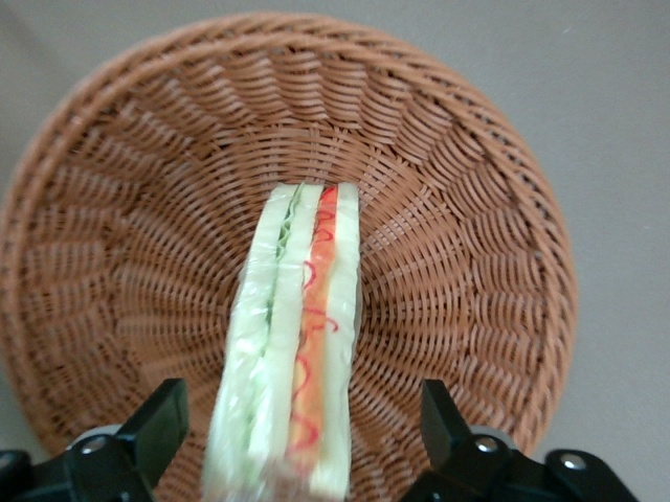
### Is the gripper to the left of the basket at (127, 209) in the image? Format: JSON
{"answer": false}

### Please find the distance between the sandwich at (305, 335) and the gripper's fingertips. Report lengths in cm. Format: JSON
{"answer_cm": 2}

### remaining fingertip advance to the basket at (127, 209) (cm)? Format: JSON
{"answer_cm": 9}

